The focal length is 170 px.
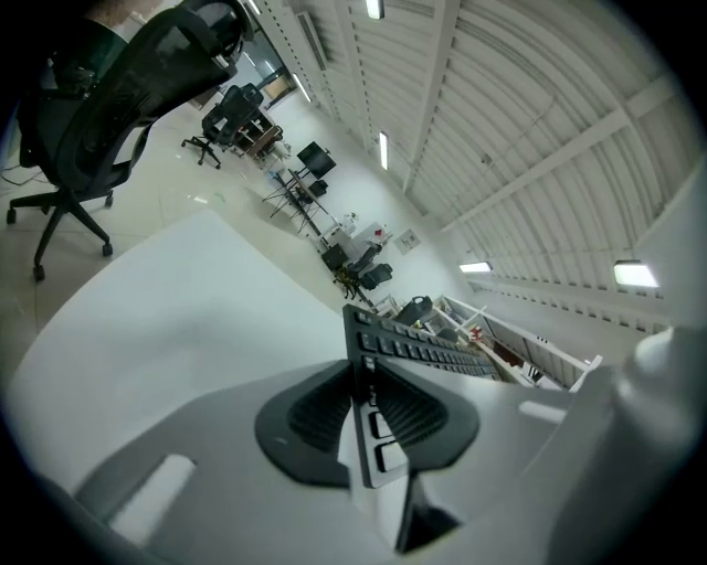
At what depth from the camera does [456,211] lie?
2.980 metres

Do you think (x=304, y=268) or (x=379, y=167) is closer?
(x=304, y=268)

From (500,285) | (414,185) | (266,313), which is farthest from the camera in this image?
(414,185)

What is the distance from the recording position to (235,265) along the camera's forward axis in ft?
0.914

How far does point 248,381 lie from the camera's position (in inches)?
6.87

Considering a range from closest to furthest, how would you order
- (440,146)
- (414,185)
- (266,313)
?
(266,313)
(440,146)
(414,185)

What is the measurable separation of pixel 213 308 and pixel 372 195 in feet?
15.443

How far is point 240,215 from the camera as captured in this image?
5.600 ft

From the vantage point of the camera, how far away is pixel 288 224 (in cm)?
304.3

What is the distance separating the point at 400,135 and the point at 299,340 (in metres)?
3.981

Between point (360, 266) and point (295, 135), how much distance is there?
5061mm

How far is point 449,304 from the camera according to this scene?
3895 millimetres

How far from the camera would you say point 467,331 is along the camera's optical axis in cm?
219.6

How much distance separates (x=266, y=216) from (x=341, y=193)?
2.605m

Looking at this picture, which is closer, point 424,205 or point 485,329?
point 485,329

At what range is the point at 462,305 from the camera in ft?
9.821

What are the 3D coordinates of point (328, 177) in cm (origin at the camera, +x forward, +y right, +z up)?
(423.7, -74.5, 289.1)

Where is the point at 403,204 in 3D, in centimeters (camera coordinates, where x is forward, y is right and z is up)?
(414.7, 129.7, 200.6)

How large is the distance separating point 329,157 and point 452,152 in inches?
135.28

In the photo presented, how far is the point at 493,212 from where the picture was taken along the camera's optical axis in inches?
80.87

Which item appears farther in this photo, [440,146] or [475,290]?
[475,290]

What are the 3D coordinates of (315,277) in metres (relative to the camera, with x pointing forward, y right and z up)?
(2.605, -0.632, 0.032)

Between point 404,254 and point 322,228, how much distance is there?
7.664ft
